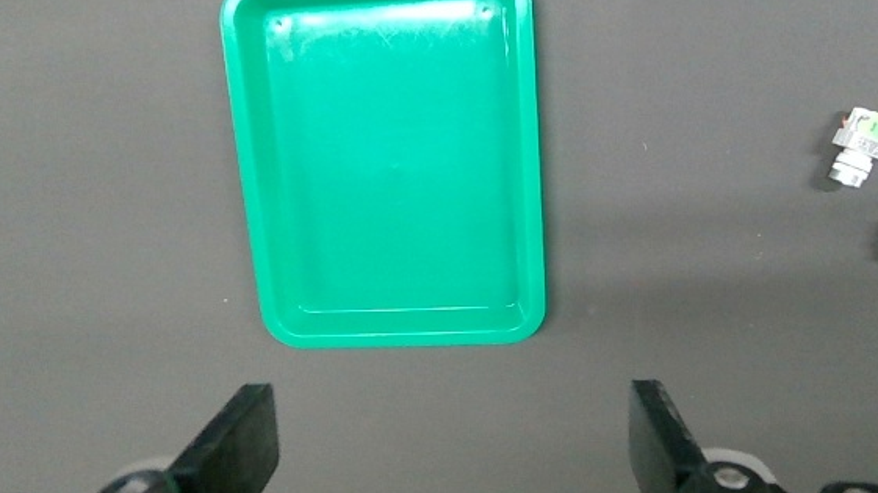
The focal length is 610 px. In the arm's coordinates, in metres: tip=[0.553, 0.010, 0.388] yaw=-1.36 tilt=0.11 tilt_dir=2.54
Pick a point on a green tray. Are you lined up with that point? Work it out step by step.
Green tray: pixel (382, 85)
Spot straight below the gripper: (516, 193)
Error right in the image ≈ -0.119 m
Error up in the image ≈ 0.096 m
Image right, in the arm's axes = (cos(yaw), sin(yaw)) = (cos(-1.36), sin(-1.36)) = (0.209, -0.978)
Image up, in the arm's axes = (-sin(yaw), cos(yaw)) = (0.978, 0.209)
Move = error right · image right + error up · image up = -0.119 · (0.209, -0.978) + 0.096 · (0.978, 0.209) = (0.069, 0.136) m
New position = tip + move = (0.553, 0.010) + (0.069, 0.136) = (0.622, 0.146) m
Distance to move = √(0.069² + 0.136²) = 0.153 m
Lined up (within 0.02 m)? 0.153 ≥ 0.02, so no
